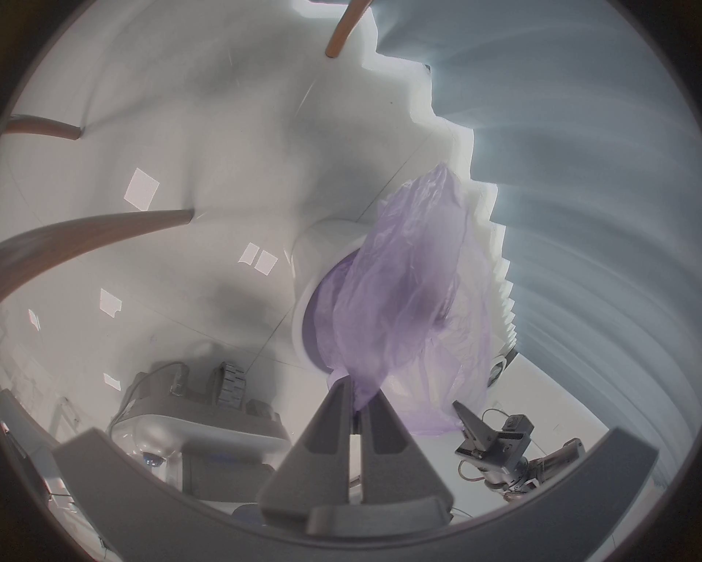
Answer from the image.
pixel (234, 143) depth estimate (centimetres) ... 26.0
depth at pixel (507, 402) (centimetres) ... 133.9
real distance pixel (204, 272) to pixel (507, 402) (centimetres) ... 244.8
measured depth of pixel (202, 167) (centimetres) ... 25.2
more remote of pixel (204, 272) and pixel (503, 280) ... pixel (503, 280)
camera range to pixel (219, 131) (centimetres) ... 23.9
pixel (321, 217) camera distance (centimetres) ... 38.5
